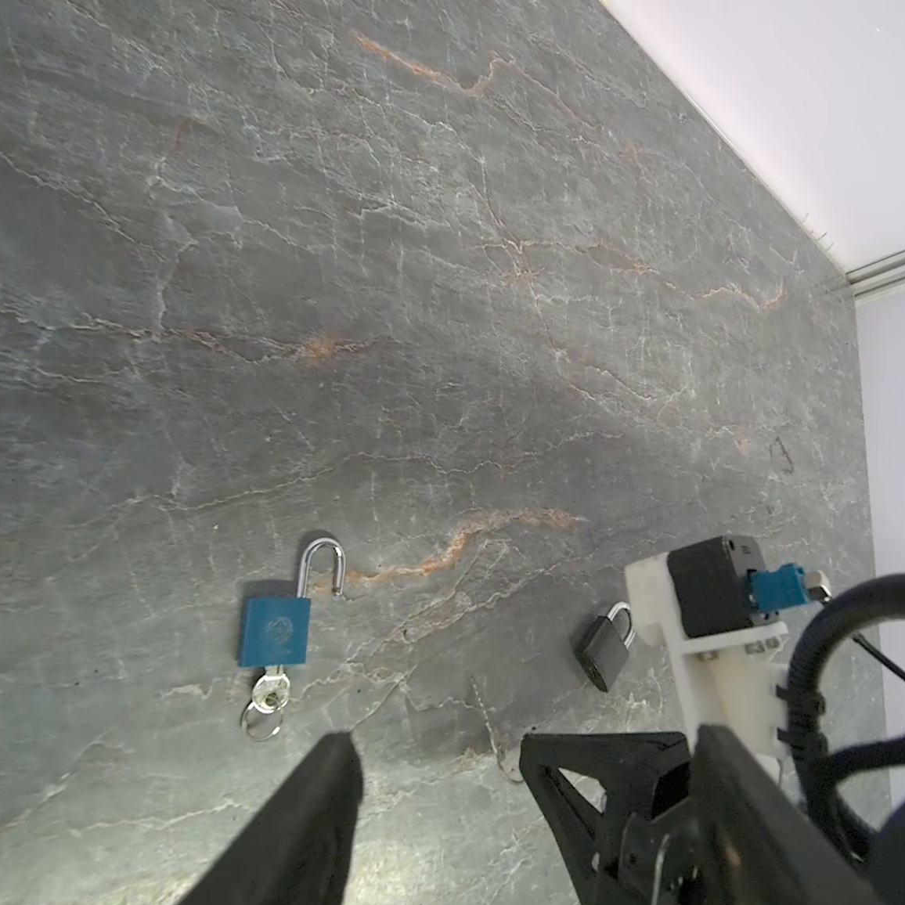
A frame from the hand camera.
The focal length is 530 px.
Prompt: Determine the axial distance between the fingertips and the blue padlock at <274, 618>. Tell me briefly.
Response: Still 4.0 in.

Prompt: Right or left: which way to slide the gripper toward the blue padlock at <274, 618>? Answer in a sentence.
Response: Pretty sure it's left.

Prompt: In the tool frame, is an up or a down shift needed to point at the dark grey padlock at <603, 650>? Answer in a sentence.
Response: The gripper should go down.

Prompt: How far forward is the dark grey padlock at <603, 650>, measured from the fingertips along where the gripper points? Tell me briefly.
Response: 7.0 in or so.

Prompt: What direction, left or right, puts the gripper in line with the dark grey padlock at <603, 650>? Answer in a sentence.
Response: The answer is right.

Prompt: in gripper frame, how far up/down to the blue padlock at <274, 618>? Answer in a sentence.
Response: It's 2.3 in down.

